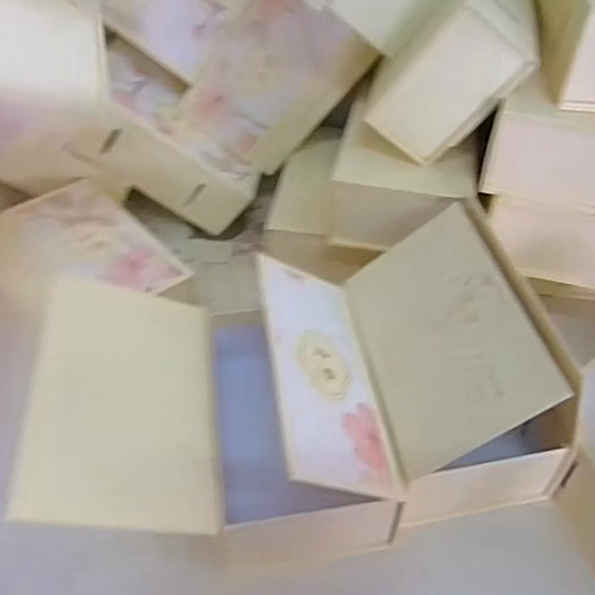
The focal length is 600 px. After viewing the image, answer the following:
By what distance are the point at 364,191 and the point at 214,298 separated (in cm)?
15.9

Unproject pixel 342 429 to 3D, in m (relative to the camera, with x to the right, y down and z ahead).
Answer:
(0.024, 0.071, 0.327)

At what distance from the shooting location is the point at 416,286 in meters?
0.385

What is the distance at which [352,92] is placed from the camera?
1.642 ft

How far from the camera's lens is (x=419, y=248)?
399mm

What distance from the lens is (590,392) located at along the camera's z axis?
34.0 centimetres

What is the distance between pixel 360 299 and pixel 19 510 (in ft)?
0.771

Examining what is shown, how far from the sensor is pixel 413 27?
1.369ft

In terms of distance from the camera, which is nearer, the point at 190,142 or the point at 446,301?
the point at 446,301

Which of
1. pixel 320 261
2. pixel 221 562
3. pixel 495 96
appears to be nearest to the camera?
pixel 221 562

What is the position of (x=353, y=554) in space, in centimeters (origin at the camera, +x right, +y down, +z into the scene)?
(3.3, 15.1, 35.4)

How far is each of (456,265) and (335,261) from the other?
13.4cm

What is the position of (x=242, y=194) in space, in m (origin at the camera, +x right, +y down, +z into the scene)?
(-0.048, -0.091, 0.534)

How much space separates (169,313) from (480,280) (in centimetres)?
20.0

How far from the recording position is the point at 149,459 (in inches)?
12.86

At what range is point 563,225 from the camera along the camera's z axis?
398mm

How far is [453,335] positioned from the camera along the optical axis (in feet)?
1.180

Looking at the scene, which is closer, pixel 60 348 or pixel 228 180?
pixel 60 348

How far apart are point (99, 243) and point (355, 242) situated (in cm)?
19.4

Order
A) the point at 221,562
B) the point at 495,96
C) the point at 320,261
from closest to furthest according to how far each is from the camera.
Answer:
the point at 221,562, the point at 495,96, the point at 320,261

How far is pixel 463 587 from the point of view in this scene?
0.357 meters

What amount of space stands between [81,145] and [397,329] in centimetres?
31.9
